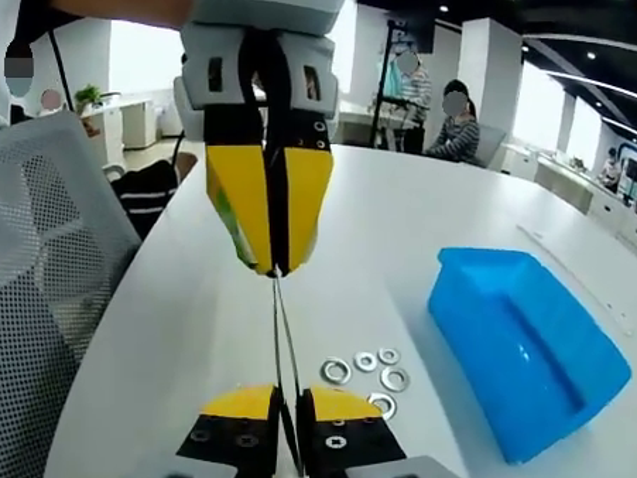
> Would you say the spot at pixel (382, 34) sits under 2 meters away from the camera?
No
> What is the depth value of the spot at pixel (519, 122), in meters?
3.848 meters
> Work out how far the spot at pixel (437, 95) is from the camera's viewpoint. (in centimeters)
281.3 centimeters
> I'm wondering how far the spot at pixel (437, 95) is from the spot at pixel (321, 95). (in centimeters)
334.3 centimeters
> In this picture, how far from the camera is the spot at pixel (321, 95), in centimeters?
12.8 centimeters
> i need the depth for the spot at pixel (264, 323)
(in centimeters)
20.1 centimeters
